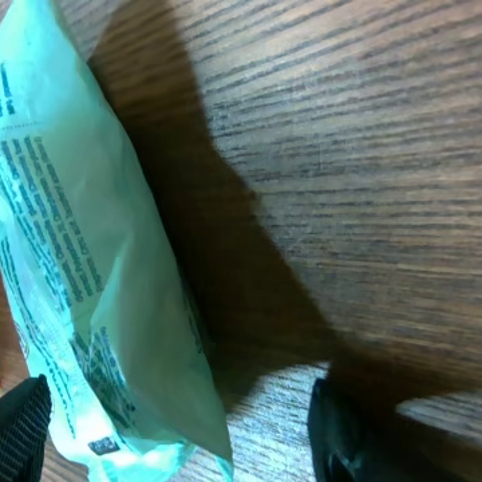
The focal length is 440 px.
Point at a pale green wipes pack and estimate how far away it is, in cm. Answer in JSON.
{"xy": [98, 299], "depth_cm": 9.4}
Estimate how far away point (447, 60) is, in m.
0.073
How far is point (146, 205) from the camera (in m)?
0.106
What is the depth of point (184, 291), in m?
0.108
